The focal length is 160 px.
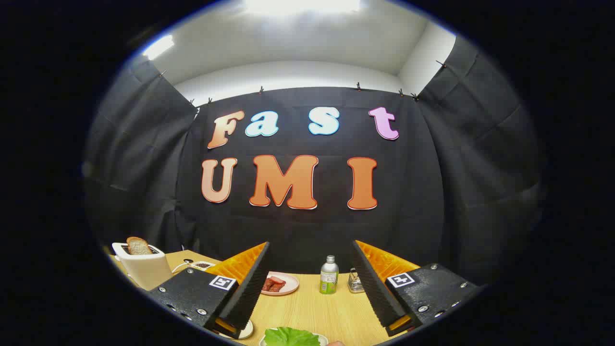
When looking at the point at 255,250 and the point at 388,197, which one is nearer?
the point at 255,250

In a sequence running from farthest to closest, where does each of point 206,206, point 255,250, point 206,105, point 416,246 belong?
point 206,105
point 206,206
point 416,246
point 255,250

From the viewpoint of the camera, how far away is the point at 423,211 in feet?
2.33

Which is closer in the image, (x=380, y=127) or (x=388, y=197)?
(x=388, y=197)

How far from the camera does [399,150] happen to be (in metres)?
0.83

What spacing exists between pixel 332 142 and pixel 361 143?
0.17 m

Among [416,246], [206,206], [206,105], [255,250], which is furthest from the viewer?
[206,105]

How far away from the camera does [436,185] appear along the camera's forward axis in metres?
0.74

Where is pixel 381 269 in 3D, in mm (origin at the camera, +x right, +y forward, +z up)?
(48, 84, -71)

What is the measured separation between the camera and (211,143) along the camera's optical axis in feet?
3.16

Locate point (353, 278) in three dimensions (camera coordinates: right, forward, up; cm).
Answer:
(14.8, 43.9, -39.9)

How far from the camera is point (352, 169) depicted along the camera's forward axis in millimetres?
818

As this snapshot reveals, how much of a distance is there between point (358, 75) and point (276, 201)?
165.4 centimetres

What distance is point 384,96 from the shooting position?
0.97 metres

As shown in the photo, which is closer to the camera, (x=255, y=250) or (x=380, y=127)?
(x=255, y=250)

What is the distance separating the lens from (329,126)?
90.7cm

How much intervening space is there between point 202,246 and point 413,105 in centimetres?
195.6

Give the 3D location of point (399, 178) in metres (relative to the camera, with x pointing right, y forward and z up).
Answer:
(0.489, 0.788, 0.005)

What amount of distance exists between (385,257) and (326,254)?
713 mm

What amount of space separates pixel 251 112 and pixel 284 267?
1175mm

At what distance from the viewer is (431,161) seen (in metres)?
0.78

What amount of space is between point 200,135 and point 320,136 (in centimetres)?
97.1

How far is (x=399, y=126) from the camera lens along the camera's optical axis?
0.88 m
